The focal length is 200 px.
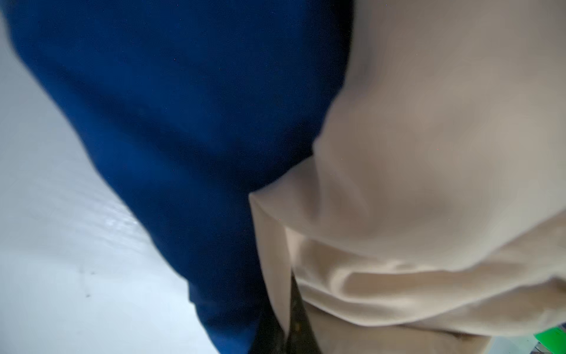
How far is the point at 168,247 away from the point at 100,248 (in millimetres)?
24

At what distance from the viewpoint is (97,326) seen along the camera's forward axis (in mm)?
87

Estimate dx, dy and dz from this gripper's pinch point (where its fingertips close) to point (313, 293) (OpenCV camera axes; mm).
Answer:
(17, 6, 6)

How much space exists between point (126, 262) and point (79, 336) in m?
0.04

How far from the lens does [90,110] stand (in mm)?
64

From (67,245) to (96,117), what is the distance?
0.05 metres

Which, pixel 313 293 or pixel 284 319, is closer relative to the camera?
pixel 284 319

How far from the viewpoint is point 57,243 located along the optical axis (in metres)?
0.07

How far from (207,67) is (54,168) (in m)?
0.06

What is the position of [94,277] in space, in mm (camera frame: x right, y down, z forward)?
(-76, 40, 81)

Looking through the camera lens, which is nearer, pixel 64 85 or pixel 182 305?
pixel 64 85

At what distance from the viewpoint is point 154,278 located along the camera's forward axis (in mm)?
91

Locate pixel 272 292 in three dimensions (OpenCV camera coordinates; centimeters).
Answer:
(-0.4, 4.4, 7.8)

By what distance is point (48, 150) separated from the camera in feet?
0.21

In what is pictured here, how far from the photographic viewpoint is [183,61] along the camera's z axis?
64 millimetres

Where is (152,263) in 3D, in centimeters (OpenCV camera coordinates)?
(-5.8, 3.8, 8.8)

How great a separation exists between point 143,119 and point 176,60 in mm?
22

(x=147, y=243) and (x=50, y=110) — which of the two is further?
(x=147, y=243)

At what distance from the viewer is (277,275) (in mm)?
82

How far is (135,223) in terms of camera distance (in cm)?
8.1

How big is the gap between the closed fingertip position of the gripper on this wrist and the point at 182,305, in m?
0.05

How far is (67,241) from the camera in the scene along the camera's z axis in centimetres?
7.4

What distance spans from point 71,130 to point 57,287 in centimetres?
5.9
